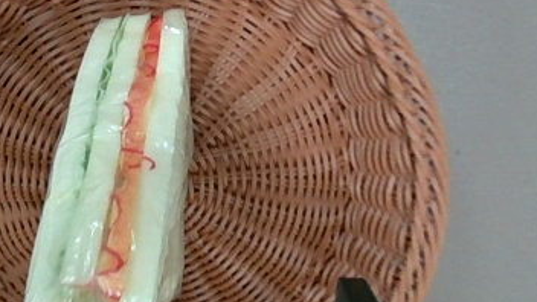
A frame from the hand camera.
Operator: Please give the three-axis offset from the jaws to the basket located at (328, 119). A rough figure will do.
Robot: Right 77 millimeters; up 14 millimeters; forward 158 millimeters
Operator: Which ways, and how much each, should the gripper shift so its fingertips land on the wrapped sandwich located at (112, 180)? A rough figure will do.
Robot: Left 26 millimeters; up 7 millimeters; forward 74 millimeters
